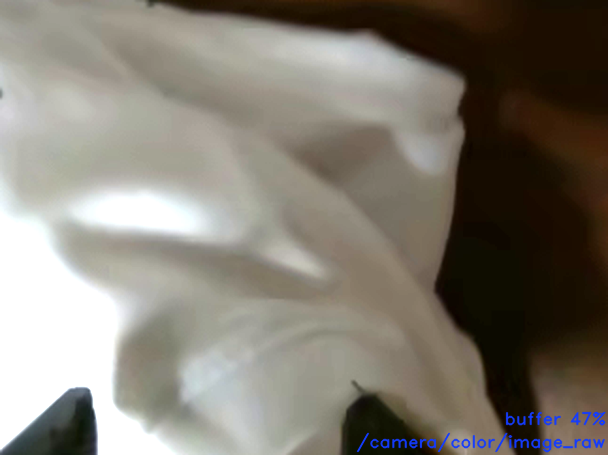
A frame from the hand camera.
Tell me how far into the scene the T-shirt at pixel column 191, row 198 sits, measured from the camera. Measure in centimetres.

11.4

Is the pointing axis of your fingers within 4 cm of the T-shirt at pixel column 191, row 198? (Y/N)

Y

